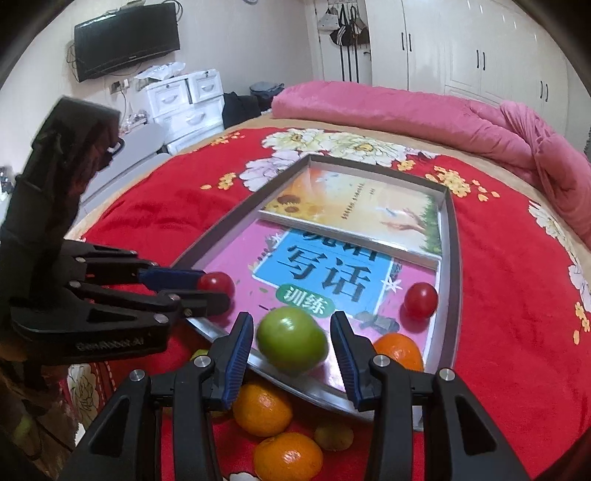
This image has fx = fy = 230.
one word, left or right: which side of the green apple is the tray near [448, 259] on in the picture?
right
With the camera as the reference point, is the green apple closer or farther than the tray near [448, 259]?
closer
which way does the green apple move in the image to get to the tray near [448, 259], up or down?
up
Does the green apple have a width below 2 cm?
No.
